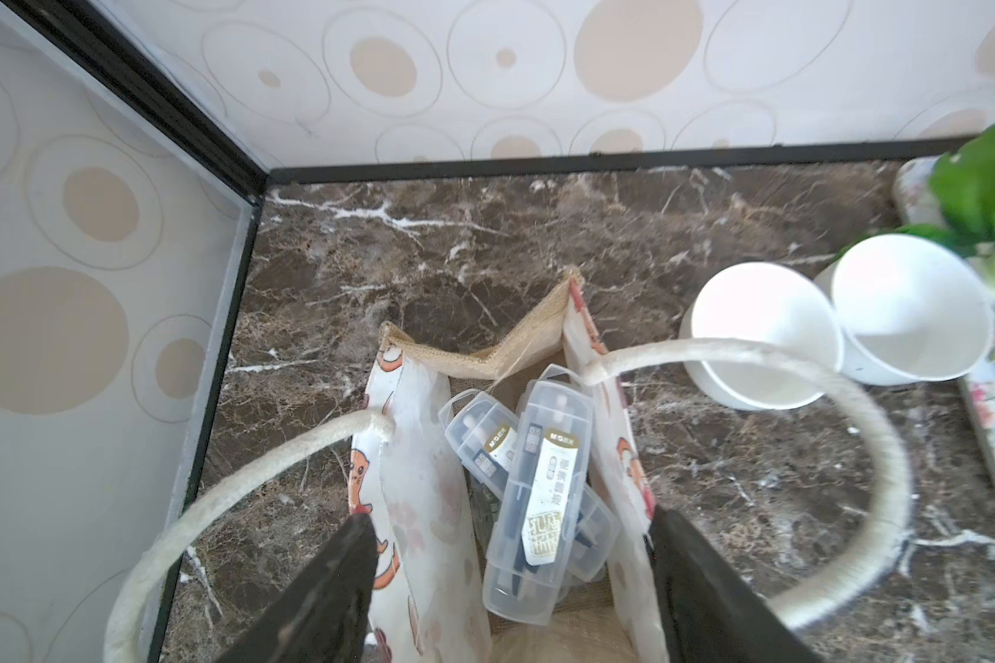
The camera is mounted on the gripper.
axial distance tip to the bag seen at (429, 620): 6.0 cm
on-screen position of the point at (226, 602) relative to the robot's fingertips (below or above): below
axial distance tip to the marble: 31.9 cm
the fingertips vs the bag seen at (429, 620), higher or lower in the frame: higher
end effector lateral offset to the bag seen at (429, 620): 4.6 cm to the left
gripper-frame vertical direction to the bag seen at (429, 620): down
